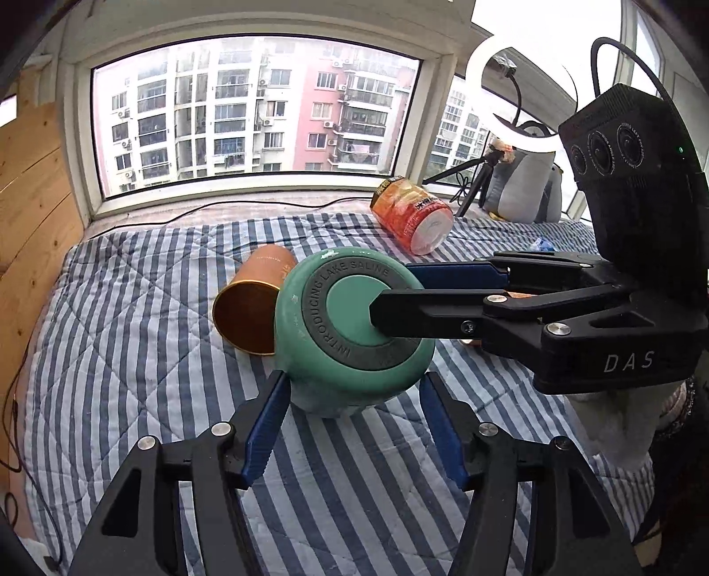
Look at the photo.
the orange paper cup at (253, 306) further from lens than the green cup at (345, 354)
Yes.
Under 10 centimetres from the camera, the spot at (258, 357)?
No.
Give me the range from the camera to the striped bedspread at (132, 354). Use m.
Maybe 0.183 metres.
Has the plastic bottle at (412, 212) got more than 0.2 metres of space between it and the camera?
Yes.
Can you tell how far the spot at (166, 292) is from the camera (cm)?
Its depth is about 24.3 centimetres.
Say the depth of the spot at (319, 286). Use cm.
Looks like 11.2 centimetres.
